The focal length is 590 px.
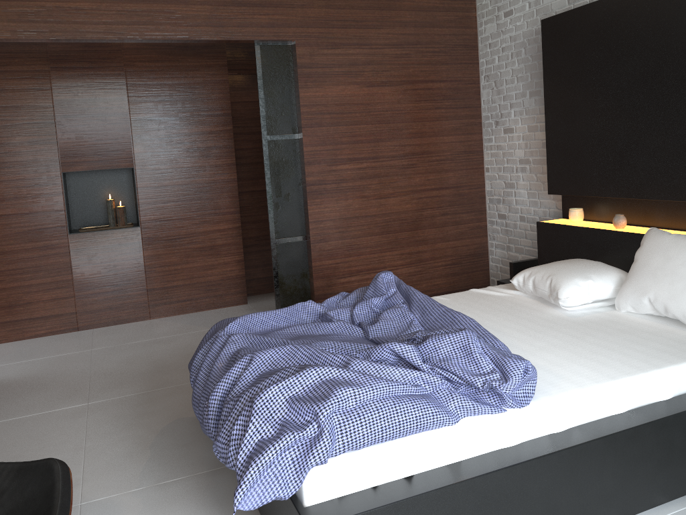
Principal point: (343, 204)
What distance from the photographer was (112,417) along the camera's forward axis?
3.11 m

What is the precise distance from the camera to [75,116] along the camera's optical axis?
187 inches

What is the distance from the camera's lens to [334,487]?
1.66 meters

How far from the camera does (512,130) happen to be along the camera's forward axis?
4.39m

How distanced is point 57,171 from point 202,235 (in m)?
1.26

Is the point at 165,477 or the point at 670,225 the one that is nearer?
the point at 165,477

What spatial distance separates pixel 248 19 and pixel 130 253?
2.23 metres

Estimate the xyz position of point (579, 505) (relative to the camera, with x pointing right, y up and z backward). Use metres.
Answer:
(0.75, -0.95, -1.87)

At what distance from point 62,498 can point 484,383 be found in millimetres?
1260

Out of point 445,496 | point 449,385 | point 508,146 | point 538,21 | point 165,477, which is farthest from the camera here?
point 508,146

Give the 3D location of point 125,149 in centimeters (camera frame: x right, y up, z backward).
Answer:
(-180, 45, -490)

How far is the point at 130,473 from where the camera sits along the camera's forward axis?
8.29 feet

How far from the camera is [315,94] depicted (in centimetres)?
420

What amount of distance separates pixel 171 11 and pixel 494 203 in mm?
2760

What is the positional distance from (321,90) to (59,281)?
262cm

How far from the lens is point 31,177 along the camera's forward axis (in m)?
4.65

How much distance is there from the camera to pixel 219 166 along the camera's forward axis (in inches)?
204

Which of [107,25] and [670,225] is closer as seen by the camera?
[670,225]

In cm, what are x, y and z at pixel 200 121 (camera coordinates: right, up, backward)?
(-123, 72, -511)

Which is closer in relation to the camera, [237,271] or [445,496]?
[445,496]

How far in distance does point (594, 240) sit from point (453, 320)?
1415 mm

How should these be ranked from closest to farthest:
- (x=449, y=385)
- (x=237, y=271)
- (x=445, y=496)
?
(x=445, y=496), (x=449, y=385), (x=237, y=271)

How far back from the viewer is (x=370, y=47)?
4334mm
